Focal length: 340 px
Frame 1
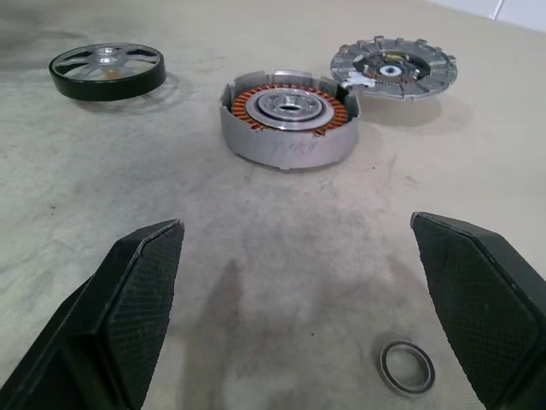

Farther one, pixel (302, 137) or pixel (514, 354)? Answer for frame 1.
pixel (302, 137)
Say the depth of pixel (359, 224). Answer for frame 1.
175mm
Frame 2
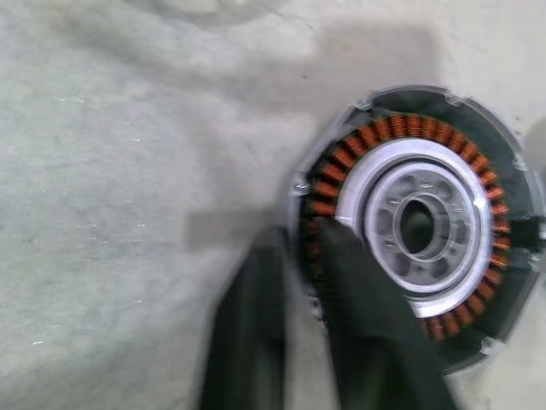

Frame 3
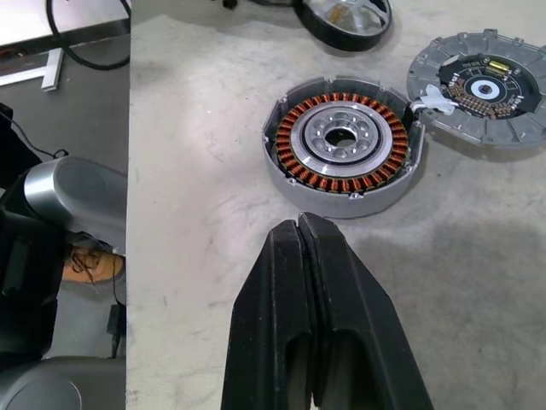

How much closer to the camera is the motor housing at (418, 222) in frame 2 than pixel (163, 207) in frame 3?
104mm
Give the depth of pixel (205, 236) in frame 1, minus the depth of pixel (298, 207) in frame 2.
54mm
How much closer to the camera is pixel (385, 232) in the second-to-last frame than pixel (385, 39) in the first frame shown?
173mm
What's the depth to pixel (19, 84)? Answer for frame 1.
290mm
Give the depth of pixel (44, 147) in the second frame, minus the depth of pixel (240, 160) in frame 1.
-108mm
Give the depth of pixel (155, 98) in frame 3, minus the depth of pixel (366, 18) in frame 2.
128mm
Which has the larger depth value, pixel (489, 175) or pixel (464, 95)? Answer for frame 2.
pixel (464, 95)
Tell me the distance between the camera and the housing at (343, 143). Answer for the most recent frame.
207mm
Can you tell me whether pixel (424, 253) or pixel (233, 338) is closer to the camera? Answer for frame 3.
pixel (233, 338)
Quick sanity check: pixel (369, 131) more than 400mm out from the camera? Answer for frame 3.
no
